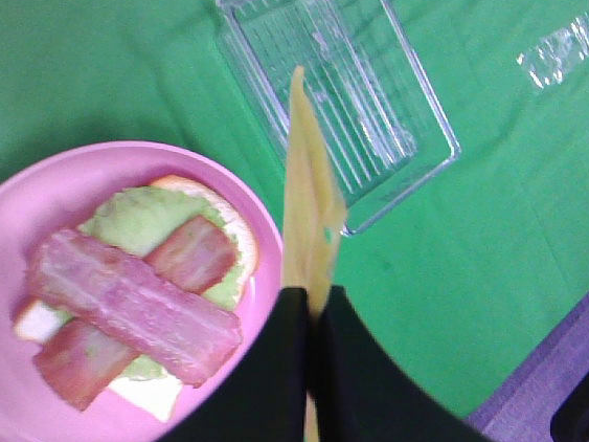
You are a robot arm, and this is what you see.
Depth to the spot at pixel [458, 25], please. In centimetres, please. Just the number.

49.2

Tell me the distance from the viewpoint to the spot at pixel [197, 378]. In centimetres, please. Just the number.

32.5

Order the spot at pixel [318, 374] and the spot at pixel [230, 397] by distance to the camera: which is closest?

spot at pixel [230, 397]

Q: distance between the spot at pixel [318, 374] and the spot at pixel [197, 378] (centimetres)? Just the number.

24.0

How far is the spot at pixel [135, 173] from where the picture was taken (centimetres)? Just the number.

33.6

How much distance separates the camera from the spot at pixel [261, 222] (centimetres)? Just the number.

36.2

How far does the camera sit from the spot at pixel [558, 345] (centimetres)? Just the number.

169.0

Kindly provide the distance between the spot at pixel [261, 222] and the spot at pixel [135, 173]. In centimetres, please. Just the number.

8.9

